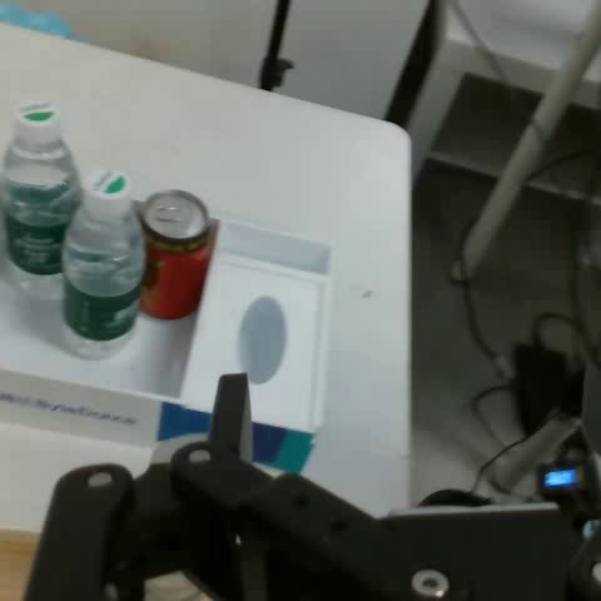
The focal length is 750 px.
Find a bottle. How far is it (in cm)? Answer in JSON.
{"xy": [105, 249], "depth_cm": 53.8}
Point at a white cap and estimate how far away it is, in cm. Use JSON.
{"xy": [108, 199], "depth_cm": 50.8}
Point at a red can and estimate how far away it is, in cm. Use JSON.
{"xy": [174, 215], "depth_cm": 60.9}
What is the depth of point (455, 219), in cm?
204.1
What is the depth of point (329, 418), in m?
0.666
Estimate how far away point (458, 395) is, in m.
1.680
